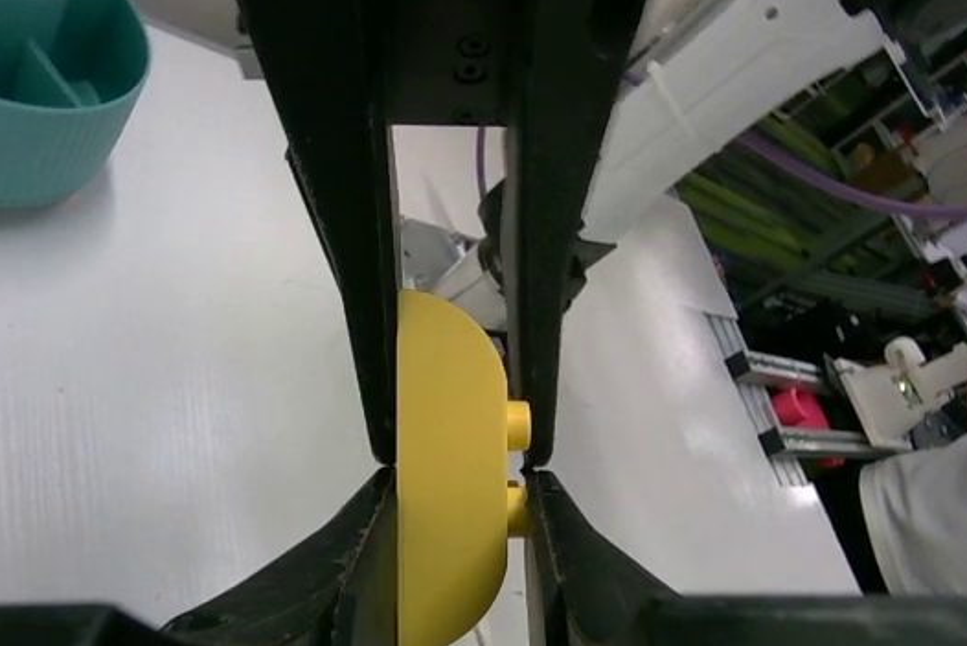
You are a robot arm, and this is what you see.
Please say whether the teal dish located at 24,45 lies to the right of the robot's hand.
no
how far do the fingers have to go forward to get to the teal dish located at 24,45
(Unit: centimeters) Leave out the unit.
27.0
